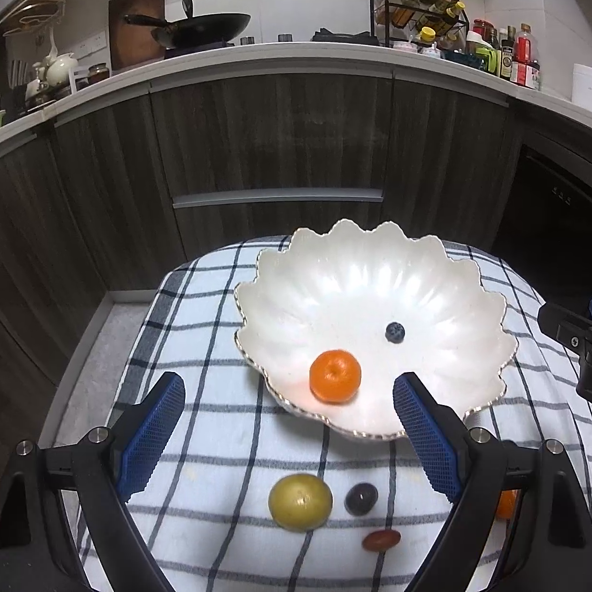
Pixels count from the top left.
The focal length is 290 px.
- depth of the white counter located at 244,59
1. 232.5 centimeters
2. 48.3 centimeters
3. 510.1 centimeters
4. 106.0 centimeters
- 2. 48.3 centimeters
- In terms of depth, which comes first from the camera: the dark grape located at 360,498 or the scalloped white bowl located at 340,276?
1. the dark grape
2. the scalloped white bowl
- 1. the dark grape
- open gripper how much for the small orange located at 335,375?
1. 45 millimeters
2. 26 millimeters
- 1. 45 millimeters
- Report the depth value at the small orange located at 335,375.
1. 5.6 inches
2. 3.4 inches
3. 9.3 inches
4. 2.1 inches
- 3. 9.3 inches
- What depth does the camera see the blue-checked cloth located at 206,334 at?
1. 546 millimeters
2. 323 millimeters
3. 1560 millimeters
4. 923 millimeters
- 2. 323 millimeters
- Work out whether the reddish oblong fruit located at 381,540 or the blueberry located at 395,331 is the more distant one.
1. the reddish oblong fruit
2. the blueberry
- 2. the blueberry
